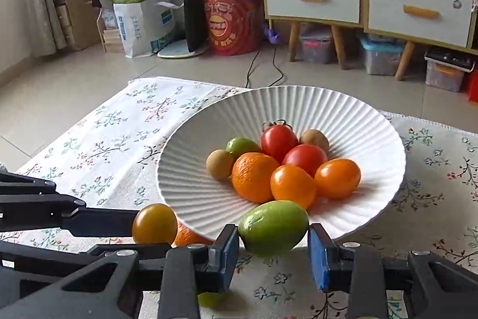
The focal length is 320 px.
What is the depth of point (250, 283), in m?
0.217
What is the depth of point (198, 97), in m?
0.432
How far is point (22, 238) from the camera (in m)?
0.254
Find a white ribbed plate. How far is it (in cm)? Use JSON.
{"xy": [357, 132], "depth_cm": 29.7}
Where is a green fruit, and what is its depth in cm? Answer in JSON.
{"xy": [274, 227], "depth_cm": 13.5}
